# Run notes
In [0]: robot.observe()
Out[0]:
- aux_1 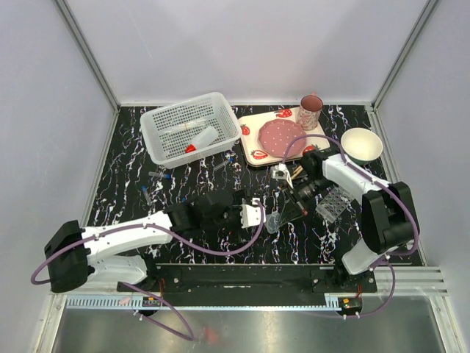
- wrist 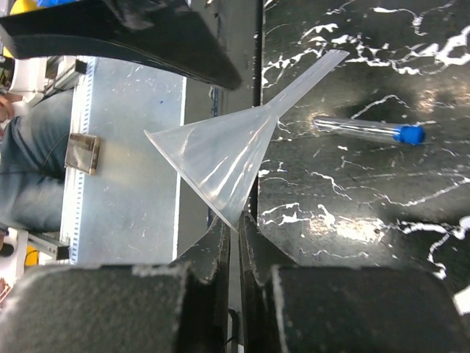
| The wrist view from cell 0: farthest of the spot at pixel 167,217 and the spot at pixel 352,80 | the spot at pixel 167,217 |
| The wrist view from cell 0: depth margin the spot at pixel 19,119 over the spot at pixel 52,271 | 82 cm |
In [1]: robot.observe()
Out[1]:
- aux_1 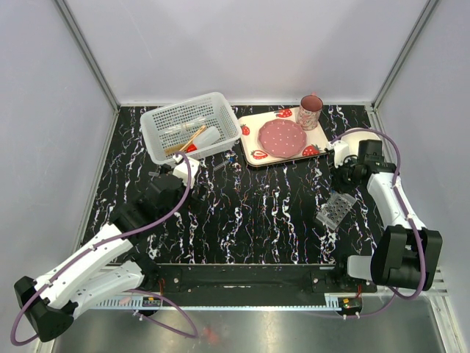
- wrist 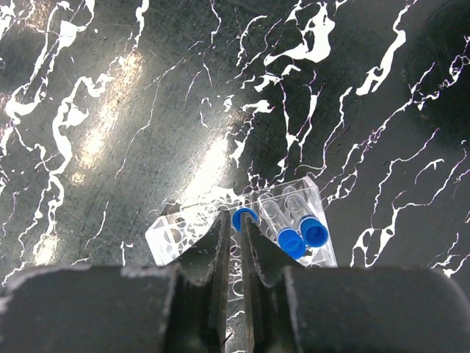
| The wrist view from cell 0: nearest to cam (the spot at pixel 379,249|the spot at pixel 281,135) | the spot at pixel 379,249 |
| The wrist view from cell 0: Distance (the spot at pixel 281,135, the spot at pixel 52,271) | 27 cm |
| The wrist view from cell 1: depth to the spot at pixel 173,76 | 22 cm |
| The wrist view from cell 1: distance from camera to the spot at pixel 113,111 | 23 cm |
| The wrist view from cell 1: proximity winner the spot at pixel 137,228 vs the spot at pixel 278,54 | the spot at pixel 278,54 |
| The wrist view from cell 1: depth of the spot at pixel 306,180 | 23 cm |
